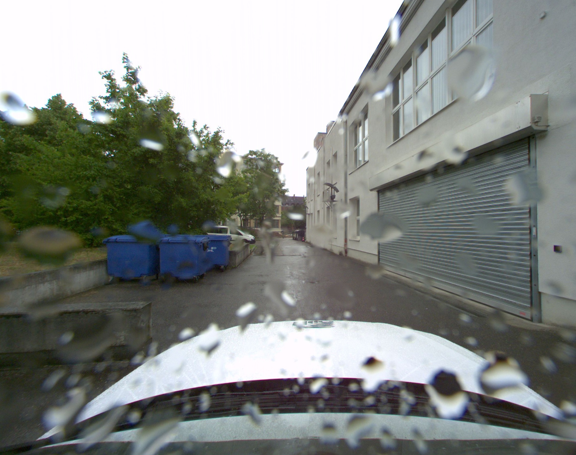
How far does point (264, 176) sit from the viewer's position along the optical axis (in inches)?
1585

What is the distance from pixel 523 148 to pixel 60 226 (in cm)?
1461

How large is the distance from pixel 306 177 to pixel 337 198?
50.0ft

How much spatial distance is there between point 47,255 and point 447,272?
11.9 meters

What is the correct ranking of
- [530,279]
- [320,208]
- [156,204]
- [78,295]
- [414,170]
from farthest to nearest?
[320,208]
[156,204]
[414,170]
[78,295]
[530,279]

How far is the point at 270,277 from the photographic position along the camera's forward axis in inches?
330

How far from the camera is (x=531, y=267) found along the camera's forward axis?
3937mm

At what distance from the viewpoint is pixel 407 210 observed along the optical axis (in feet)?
26.1

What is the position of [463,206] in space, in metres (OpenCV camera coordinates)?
(4.12, -0.48, 5.49)

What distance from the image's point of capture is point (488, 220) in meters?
4.82

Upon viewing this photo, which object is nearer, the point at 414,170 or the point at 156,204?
the point at 414,170

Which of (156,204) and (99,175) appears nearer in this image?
(99,175)

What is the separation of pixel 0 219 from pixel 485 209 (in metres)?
15.8

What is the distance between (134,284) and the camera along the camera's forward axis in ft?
24.0

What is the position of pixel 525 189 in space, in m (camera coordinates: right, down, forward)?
(4.18, -0.66, 4.03)

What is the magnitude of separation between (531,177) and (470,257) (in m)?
2.07

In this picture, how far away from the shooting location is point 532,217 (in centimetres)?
391

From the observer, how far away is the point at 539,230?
383cm

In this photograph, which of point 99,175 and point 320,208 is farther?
point 320,208

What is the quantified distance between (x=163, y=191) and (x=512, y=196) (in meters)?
12.0

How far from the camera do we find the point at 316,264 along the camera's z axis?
11.3m

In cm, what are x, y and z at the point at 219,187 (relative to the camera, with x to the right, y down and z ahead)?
(-368, -216, 1409)

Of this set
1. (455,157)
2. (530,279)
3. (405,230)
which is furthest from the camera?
(405,230)
